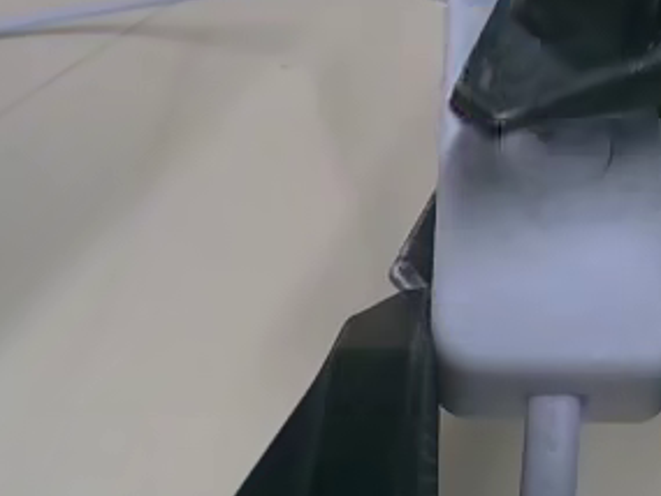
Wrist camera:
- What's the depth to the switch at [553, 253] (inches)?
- It's roughly 3.4 inches from the lens.
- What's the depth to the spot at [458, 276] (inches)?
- It's roughly 3.4 inches from the lens.
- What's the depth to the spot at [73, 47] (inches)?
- It's roughly 15.7 inches from the lens.
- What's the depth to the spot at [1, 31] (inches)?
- It's roughly 16.1 inches from the lens.
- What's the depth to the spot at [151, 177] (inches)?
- It's roughly 12.8 inches from the lens.
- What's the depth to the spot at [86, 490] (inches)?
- It's roughly 9.0 inches from the lens.
